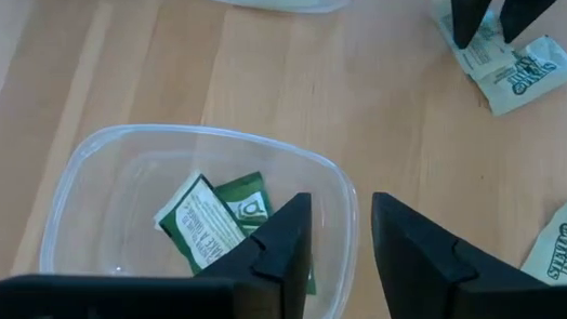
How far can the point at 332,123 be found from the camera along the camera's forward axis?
0.719 feet

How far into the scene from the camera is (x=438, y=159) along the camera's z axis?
8.24 inches

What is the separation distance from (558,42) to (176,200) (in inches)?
10.29

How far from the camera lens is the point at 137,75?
0.236 metres

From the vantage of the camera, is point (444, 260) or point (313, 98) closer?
point (444, 260)

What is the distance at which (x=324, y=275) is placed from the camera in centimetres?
20.1

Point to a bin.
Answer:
(91, 168)

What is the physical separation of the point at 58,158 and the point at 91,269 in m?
0.075

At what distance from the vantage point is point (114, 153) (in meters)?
0.226

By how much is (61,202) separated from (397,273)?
168 millimetres

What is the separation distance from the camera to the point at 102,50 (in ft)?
0.796

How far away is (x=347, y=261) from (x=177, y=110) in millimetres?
141

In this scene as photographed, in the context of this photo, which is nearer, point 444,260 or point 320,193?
point 444,260

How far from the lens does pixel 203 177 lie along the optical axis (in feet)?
0.647

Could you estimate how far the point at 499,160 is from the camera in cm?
20.6

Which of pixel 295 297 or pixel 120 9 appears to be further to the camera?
pixel 120 9

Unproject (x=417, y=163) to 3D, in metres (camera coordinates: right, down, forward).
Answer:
(0.081, 0.003, 0.210)

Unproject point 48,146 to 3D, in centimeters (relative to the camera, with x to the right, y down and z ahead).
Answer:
(-15.1, -0.9, 23.0)
